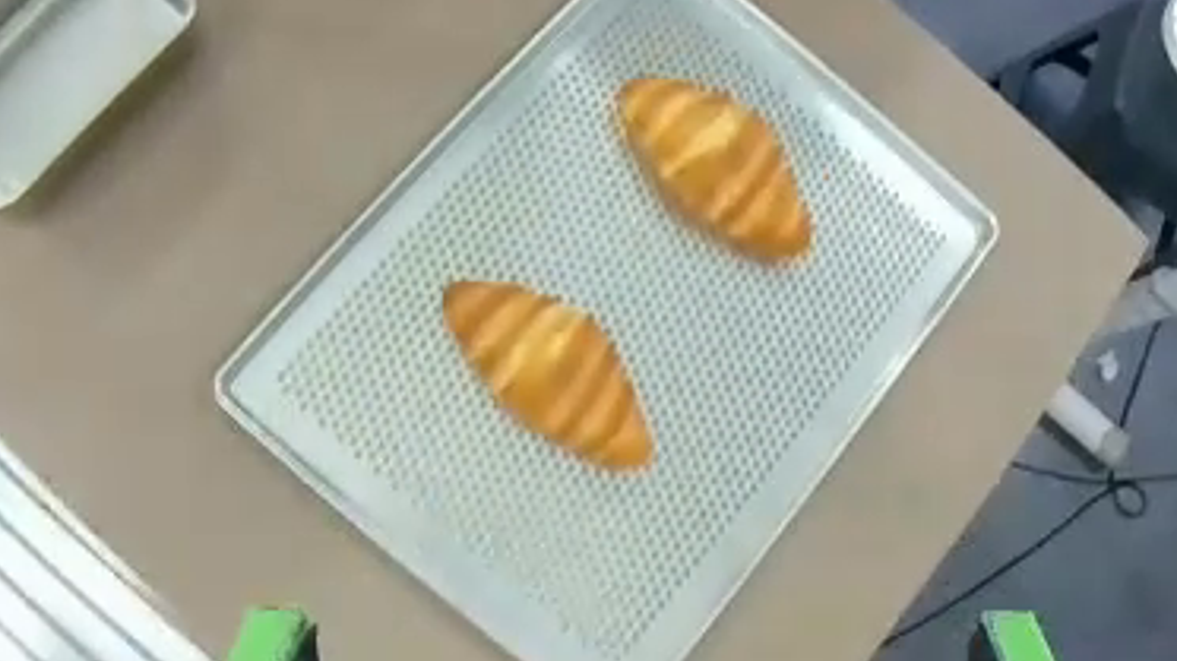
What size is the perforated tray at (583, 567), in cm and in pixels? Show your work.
Real span ≈ 40.6 cm
Opposite edges: (407, 568), (831, 73)
Span in the image = √((831 − 407)² + (568 − 73)²) = 652 px
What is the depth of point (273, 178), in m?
0.655
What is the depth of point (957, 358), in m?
0.714
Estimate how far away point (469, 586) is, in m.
0.630
